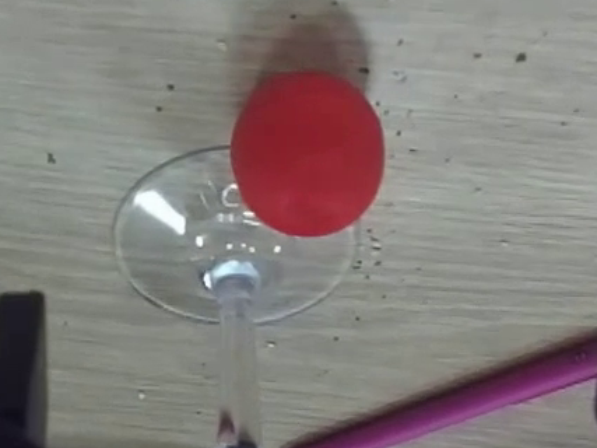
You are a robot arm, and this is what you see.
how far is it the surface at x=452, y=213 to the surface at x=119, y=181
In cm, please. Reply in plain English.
The distance separating the surface at x=452, y=213 and the surface at x=119, y=181 is roughly 10.4 cm.
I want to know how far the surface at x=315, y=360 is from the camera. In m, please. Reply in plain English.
The surface at x=315, y=360 is at a depth of 0.379 m.
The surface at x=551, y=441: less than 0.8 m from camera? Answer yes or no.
Yes
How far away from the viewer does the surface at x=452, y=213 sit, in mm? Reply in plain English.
The surface at x=452, y=213 is at a depth of 331 mm.
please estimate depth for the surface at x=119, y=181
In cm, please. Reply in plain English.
Relative to the camera, the surface at x=119, y=181 sits at a depth of 31.4 cm.
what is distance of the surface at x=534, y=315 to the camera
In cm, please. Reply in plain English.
From the viewpoint of this photo, the surface at x=534, y=315 is 36.7 cm away.
